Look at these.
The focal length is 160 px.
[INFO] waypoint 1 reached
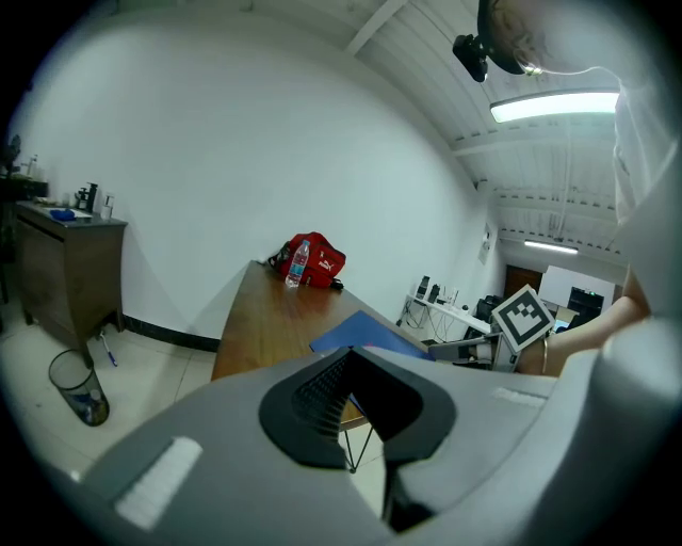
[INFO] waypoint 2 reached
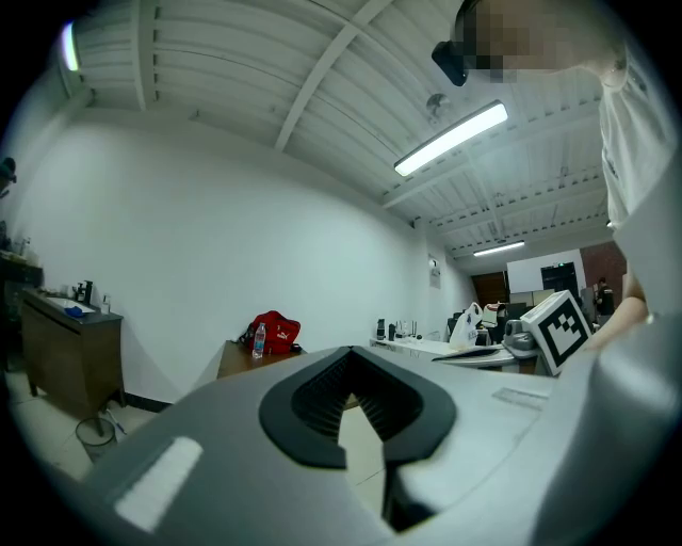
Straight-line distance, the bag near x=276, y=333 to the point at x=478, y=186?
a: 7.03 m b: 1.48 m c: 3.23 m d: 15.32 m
c
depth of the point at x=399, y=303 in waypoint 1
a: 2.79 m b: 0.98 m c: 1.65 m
c
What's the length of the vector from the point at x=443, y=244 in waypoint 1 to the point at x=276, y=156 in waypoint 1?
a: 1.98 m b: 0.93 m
a
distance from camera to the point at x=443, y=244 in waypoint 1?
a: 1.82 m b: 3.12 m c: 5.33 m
a
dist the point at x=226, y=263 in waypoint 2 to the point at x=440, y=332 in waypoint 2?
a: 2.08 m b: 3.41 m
b
